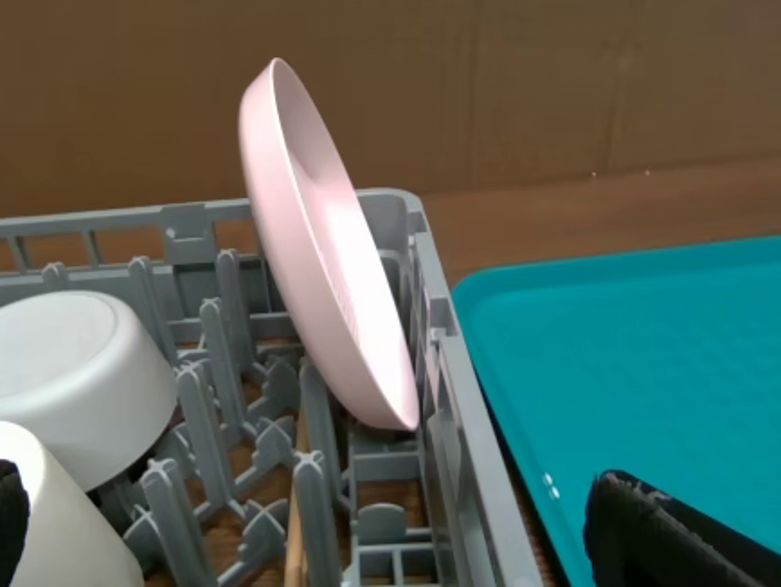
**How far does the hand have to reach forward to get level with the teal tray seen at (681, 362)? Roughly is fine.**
~22 cm

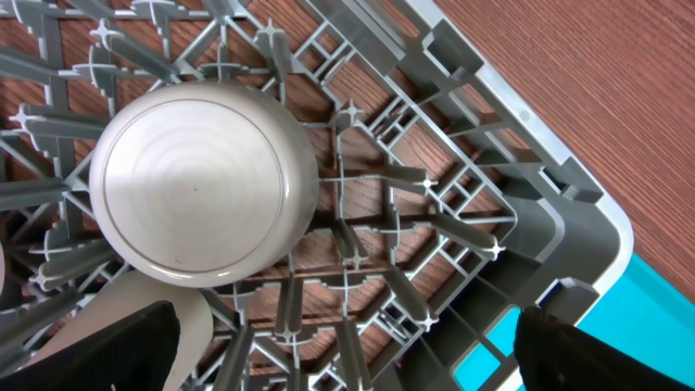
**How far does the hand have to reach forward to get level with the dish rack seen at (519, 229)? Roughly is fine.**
~16 cm

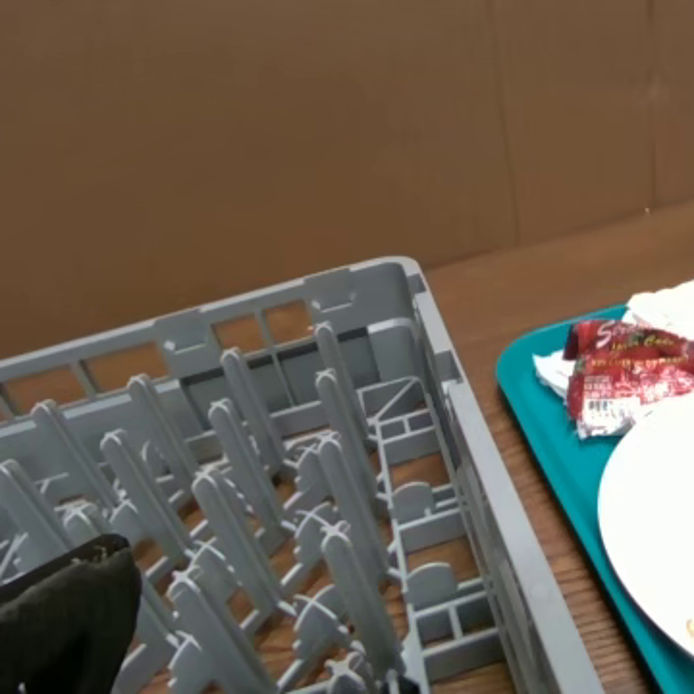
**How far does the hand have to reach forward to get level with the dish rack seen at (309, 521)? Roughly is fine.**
~17 cm

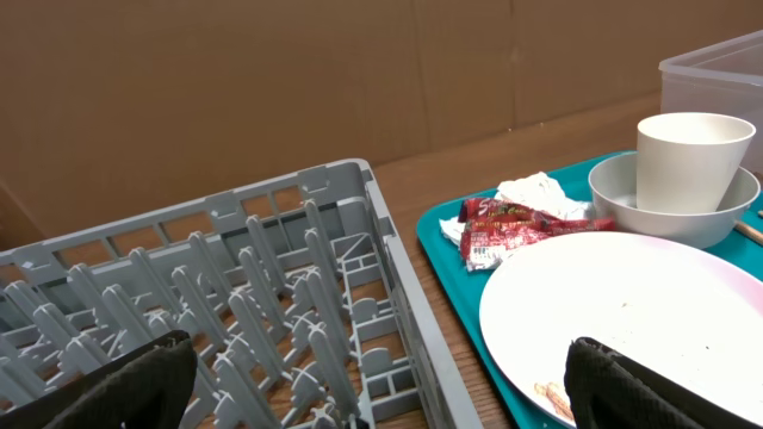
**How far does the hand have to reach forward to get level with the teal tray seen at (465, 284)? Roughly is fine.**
~21 cm

